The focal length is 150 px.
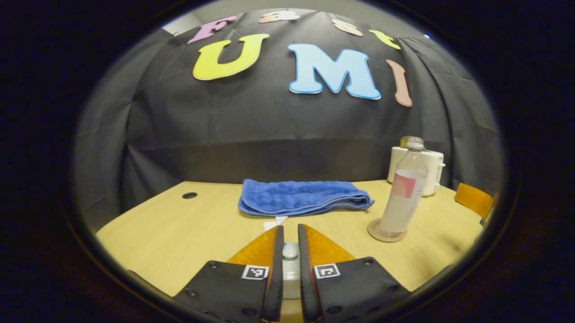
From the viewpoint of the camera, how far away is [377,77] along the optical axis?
1.398ft

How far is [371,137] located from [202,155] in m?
0.683

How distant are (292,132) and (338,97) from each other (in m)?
0.240

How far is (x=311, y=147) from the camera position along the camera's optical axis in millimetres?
511

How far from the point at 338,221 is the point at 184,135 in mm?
634

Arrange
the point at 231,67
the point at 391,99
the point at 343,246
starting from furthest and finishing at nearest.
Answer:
the point at 391,99
the point at 231,67
the point at 343,246

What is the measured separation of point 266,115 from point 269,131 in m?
0.066

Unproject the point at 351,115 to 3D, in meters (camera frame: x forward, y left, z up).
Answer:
(0.482, -0.244, 0.213)

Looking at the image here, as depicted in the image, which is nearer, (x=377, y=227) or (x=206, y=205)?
(x=377, y=227)

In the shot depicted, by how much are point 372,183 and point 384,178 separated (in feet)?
0.311

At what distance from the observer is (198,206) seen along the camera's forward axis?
0.354 meters

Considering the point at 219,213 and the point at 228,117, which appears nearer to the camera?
the point at 219,213

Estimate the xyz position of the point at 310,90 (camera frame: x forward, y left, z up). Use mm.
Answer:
(460, -84, 310)

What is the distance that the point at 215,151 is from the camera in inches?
19.72

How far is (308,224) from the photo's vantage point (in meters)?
0.292

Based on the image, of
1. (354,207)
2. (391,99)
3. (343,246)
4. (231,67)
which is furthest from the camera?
(391,99)

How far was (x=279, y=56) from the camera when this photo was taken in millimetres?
428

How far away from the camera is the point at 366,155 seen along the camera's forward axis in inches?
20.63

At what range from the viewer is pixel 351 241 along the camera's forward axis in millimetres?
215

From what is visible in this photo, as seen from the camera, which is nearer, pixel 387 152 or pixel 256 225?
pixel 256 225

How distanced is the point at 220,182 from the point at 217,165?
0.283 feet

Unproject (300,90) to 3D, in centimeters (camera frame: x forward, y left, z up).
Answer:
(45.9, -4.6, 30.8)

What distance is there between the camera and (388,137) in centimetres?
49.0
